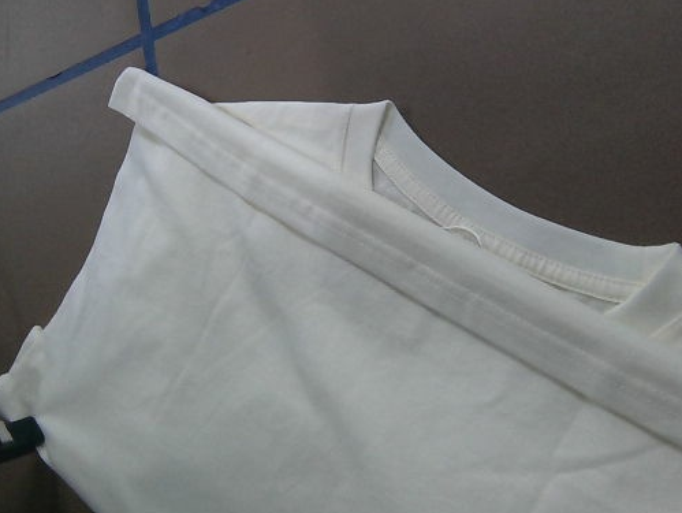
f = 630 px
### The shirt at (293, 390) is how far from the camera? (in metres)
0.371

### How far are the shirt at (293, 390) and the surface at (327, 437) from each other? (in metres)
0.033

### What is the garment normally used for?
Wearing on the upper body

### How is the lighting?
Rather dim

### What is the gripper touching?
White fabric

